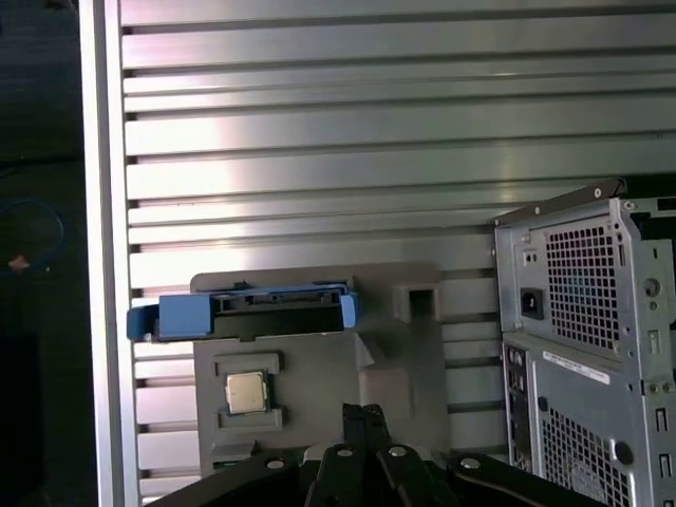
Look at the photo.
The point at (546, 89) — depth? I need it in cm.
~38.3cm.
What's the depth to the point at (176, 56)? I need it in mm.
~375mm.
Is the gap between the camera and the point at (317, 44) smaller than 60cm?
Yes.
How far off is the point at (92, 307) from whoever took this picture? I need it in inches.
~14.3in.
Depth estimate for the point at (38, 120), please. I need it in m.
~1.182m.
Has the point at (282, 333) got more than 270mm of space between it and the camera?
No.
